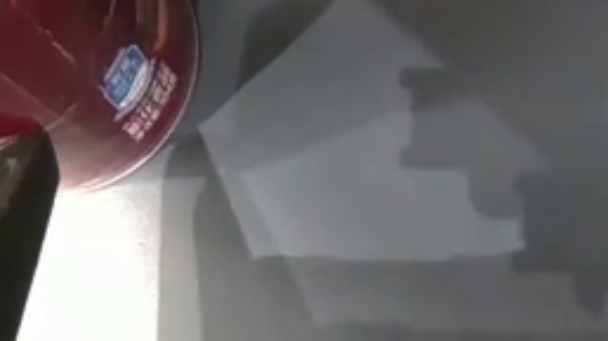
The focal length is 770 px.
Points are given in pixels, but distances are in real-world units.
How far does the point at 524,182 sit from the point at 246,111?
7.1cm

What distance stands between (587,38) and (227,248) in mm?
107

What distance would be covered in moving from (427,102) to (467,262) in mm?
41

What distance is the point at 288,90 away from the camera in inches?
7.57

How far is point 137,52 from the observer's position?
14.3 cm

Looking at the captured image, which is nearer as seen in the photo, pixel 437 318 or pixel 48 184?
pixel 48 184

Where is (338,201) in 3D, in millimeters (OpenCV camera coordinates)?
(8, 8, 188)

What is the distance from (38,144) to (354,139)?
0.089 metres

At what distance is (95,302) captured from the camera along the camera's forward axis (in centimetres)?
18.0

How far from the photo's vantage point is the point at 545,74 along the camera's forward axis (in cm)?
19.7

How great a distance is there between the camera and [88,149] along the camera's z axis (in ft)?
0.495

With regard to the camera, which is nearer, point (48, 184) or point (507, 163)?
point (48, 184)

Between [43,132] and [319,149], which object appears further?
[319,149]

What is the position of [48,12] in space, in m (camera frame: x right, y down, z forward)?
(-0.035, -0.022, 0.107)

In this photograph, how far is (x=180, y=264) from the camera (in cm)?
18.3

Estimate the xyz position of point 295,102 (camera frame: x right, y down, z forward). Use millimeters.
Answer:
(-2, -17, 192)

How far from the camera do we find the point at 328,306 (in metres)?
0.182

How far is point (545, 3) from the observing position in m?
0.201

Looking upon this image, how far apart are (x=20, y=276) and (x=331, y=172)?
0.315 ft

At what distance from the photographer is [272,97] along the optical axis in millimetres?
192

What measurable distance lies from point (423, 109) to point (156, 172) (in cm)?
6.8
